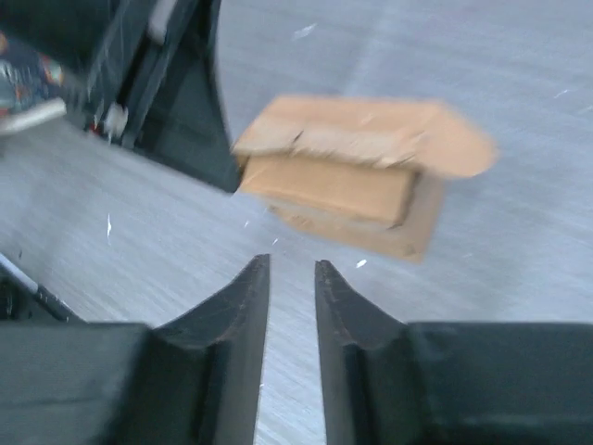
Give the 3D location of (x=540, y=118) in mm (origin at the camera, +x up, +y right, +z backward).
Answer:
(81, 189, -279)

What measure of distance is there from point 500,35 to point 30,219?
536mm

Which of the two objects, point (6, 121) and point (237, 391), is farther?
point (6, 121)

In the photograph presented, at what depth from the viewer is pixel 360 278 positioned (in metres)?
0.299

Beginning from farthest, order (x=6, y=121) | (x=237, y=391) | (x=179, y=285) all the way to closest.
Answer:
(x=6, y=121)
(x=179, y=285)
(x=237, y=391)

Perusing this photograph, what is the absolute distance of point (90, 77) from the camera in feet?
0.468

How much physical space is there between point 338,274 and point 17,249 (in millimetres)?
471

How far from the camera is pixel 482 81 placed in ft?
0.979

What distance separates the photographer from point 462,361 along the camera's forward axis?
0.033 m

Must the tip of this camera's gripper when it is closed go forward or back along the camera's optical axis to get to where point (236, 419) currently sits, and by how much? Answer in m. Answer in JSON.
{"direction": "back", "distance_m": 0.074}

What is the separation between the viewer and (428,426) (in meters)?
0.034

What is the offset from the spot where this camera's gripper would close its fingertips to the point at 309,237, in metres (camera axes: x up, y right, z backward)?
(0.004, 0.013, -0.170)

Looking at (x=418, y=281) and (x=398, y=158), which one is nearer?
(x=398, y=158)

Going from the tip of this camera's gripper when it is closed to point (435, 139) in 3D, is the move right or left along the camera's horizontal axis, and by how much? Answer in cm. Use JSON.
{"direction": "right", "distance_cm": 7.0}

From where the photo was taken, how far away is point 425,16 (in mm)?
325

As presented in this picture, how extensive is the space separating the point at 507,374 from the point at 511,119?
0.310m

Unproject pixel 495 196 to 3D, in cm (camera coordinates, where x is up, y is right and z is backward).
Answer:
(2.0, 15.2, -27.8)

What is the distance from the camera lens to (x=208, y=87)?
0.627 feet

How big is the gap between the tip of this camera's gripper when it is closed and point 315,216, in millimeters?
81

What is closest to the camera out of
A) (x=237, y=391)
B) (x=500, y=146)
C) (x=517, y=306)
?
(x=237, y=391)

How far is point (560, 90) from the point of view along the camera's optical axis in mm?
278

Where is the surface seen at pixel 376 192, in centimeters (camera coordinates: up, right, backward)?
(1.5, 4.0, -18.4)

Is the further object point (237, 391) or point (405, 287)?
point (405, 287)

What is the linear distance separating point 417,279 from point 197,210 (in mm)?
216

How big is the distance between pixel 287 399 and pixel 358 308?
0.798 ft

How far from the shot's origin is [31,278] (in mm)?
417

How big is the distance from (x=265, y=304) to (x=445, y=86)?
0.873 feet
